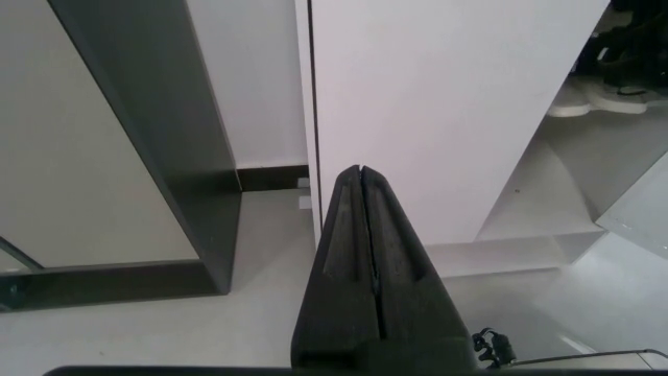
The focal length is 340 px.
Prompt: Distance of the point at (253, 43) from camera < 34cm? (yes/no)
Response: no

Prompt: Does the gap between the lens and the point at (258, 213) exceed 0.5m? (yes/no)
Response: yes

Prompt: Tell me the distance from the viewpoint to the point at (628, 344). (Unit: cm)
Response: It's roughly 58.8cm from the lens.

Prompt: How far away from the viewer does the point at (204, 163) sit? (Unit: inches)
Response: The point at (204, 163) sits about 21.8in away.

